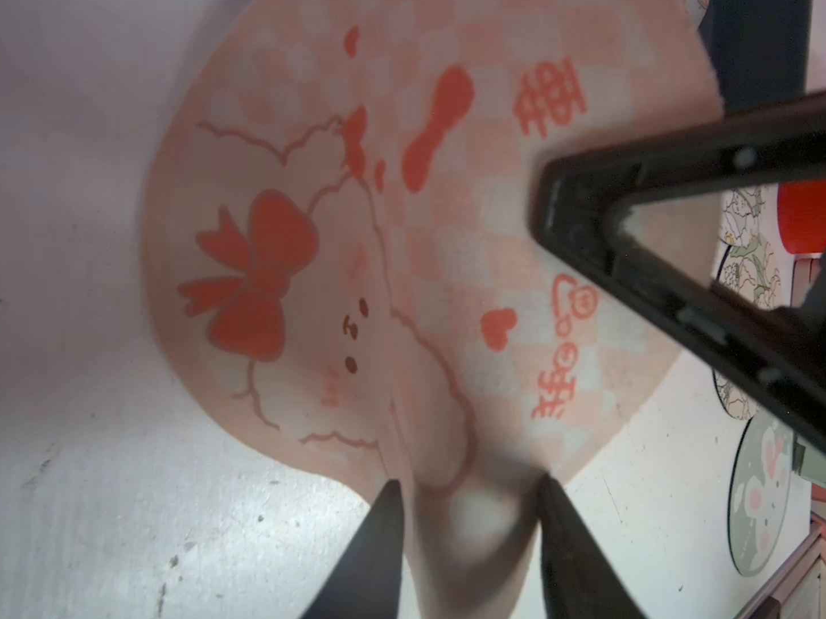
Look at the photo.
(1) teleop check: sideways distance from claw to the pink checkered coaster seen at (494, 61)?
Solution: Right by 0.2 in.
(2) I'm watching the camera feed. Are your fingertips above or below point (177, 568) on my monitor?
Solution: Above.
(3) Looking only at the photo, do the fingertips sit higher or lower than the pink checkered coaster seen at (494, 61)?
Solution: Lower.
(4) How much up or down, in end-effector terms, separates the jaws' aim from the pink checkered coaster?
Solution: Up by 3.6 in.
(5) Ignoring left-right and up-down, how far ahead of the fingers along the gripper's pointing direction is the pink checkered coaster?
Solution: About 0.9 in.
